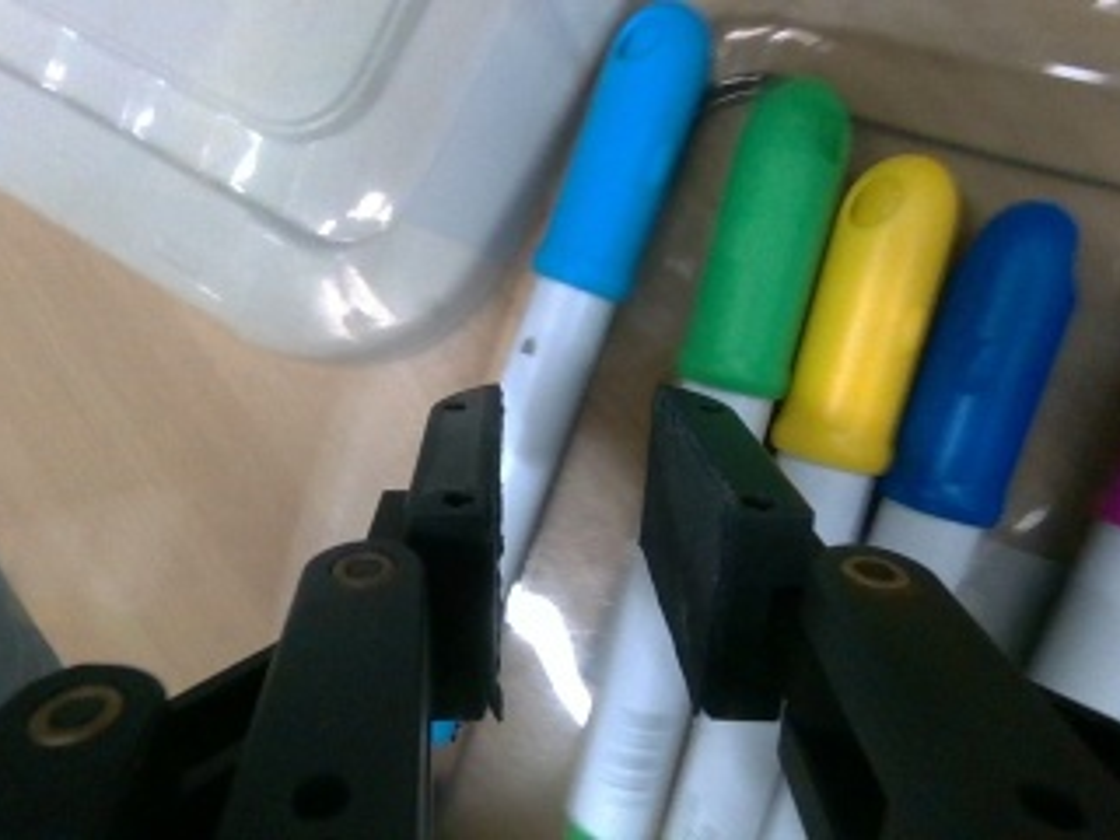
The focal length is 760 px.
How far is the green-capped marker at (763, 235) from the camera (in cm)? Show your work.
Physical size ~ 1.7 cm
Edge pixels: (717, 223), (825, 252)
Size in pixels = sqrt((825 - 717)**2 + (252 - 223)**2) = 112 px
Depth = focal length * physical size / size in pixels = 760 * 1.7 / 112 = 11.5 cm
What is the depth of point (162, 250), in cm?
15.8
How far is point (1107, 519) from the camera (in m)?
0.111
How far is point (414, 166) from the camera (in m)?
0.141
